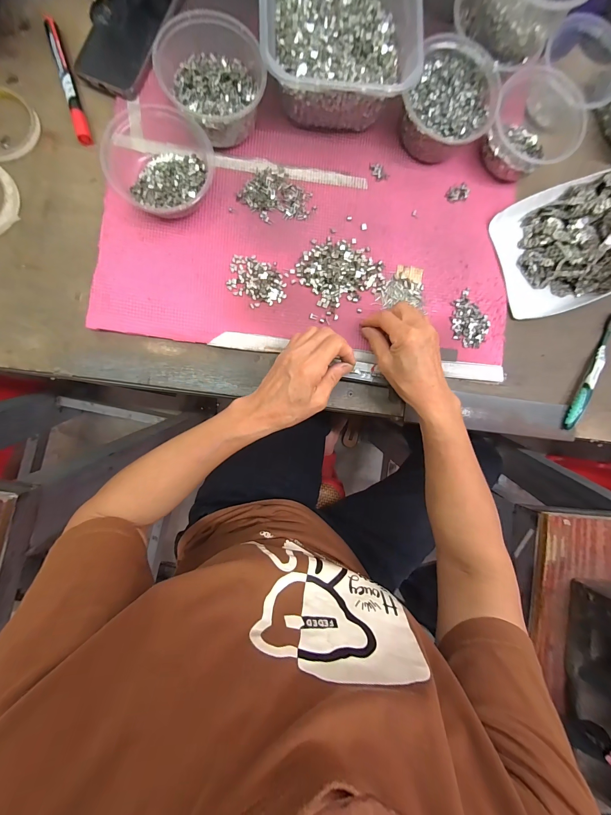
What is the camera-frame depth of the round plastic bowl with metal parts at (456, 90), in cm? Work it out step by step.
Opposite edges: (444, 33), (443, 162)
Actual size across the view ~ 16.0 cm
Apparent size = sqrt((444 - 443)**2 + (162 - 33)**2) = 129 px
Focal length ~ 300 px
Depth = focal length * actual size / apparent size = 300 * 16.0 / 129 = 37.2 cm
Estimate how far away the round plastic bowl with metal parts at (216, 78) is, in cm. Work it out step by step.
Opposite edges: (216, 10), (216, 148)
Actual size across the view ~ 15.8 cm
Apparent size = 148 - 10 = 138 px
Depth = focal length * actual size / apparent size = 300 * 15.8 / 138 = 34.3 cm
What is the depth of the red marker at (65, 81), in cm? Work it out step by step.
Opposite edges: (49, 16), (87, 146)
Actual size across the view ~ 16.1 cm
Apparent size = sqrt((87 - 49)**2 + (146 - 16)**2) = 135 px
Depth = focal length * actual size / apparent size = 300 * 16.1 / 135 = 35.8 cm
